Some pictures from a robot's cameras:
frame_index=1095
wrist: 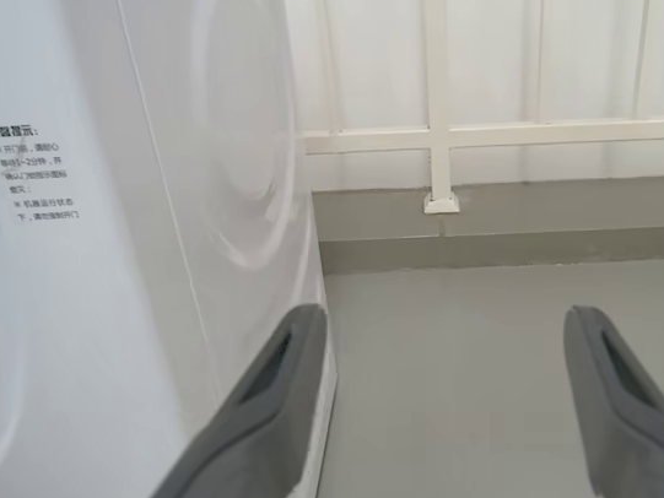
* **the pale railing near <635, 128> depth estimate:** 995 mm
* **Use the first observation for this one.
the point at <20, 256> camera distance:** 312 mm
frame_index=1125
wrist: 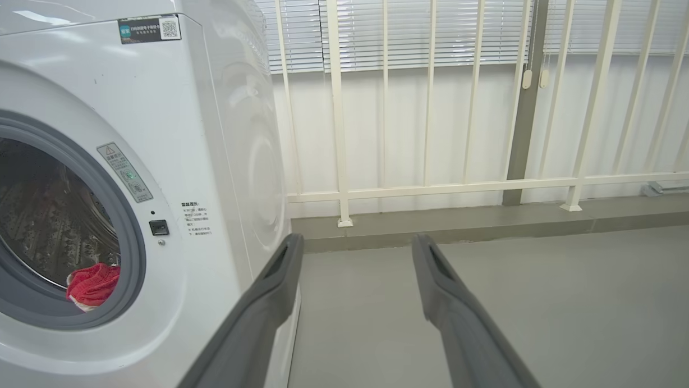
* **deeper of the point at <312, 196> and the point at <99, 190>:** the point at <312, 196>
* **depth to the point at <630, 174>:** 1202 mm
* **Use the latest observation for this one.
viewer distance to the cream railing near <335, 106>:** 1031 mm
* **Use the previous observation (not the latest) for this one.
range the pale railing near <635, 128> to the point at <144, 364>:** 954 mm
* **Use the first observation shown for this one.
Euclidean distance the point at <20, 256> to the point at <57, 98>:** 85 mm
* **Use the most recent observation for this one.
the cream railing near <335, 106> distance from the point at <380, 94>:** 237 mm
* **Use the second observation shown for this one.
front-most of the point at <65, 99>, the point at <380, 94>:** the point at <65, 99>
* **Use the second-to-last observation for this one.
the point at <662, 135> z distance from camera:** 1000 mm
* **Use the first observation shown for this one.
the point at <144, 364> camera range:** 335 mm
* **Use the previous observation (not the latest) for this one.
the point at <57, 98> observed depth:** 272 mm
